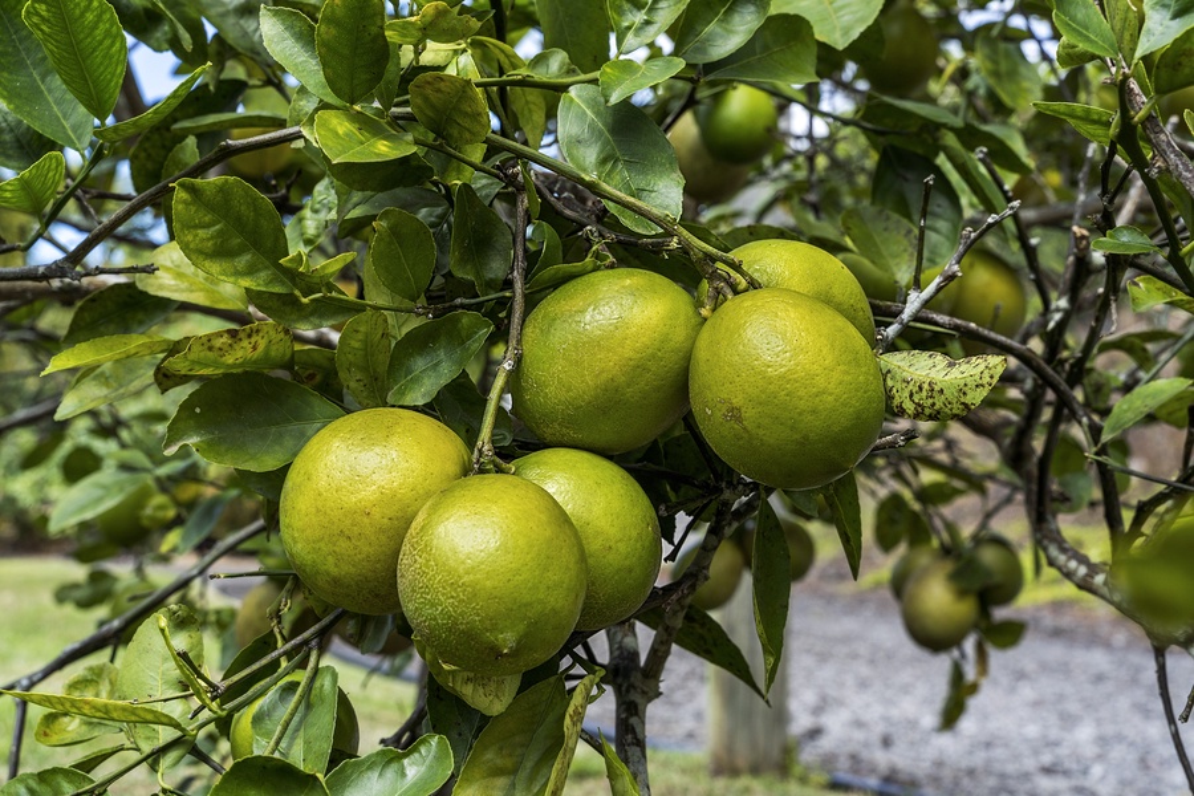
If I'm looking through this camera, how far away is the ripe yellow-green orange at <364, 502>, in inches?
21 inches.
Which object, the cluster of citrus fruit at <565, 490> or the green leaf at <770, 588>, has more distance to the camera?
The green leaf.
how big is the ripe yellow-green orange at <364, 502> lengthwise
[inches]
3 inches.
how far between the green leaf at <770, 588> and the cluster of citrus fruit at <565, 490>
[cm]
13 centimetres.
